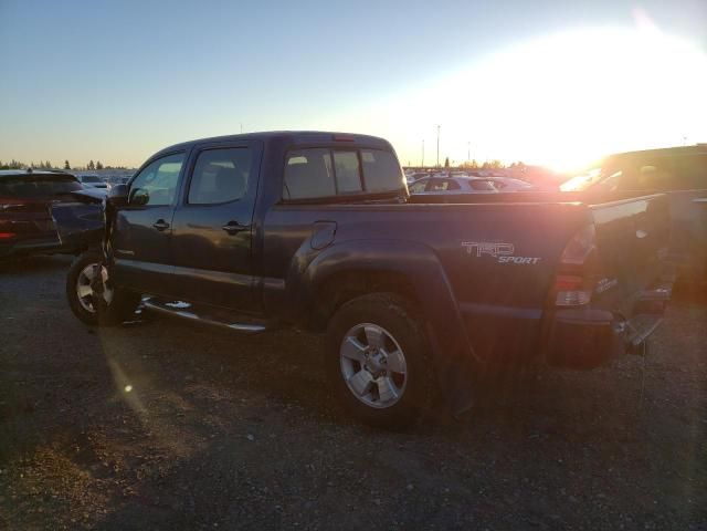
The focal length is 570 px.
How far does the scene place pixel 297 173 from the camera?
430cm

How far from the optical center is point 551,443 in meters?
3.43

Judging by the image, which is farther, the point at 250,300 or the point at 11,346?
the point at 11,346

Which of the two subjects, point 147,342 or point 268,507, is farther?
point 147,342

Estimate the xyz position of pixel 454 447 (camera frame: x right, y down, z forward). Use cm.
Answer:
(60, 108, 339)

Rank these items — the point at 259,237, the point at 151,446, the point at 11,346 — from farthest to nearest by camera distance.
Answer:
the point at 11,346
the point at 259,237
the point at 151,446

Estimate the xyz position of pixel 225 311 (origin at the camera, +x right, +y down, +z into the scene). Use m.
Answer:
(-1.01, 0.36, 4.51)

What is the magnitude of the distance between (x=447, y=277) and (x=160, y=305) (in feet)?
9.39

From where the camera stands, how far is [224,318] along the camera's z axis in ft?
14.5

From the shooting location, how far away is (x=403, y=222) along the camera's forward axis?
11.0 feet

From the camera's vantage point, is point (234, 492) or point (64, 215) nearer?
point (234, 492)

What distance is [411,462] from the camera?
3.21 meters

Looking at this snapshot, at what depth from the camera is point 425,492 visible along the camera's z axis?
9.52ft

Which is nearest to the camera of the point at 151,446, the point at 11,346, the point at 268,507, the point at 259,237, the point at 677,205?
the point at 268,507

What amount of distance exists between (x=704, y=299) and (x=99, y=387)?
6594mm

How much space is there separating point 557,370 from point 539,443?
1261 millimetres

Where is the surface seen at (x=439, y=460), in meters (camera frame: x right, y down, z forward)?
(0.48, 1.10, 3.24)

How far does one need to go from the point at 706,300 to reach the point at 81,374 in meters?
6.75

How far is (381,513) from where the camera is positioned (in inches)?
107

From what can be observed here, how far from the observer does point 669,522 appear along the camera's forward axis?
2623 mm

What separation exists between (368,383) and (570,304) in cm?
136

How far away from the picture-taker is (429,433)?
11.8ft

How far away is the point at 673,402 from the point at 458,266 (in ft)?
6.70
